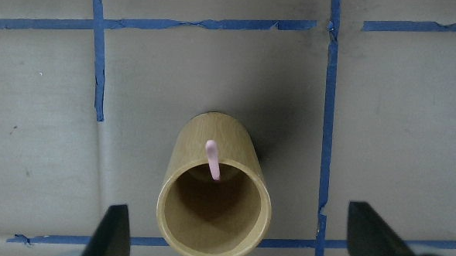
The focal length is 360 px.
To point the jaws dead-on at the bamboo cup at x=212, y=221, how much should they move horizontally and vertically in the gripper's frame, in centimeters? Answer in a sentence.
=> In the gripper's frame, pointing the fingers straight at the bamboo cup at x=212, y=221 calls for a shift of 1.0 centimeters left and 7.5 centimeters down.
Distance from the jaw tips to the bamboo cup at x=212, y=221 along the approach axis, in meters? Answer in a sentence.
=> The approach-axis offset between the TCP and the bamboo cup at x=212, y=221 is 0.143 meters.
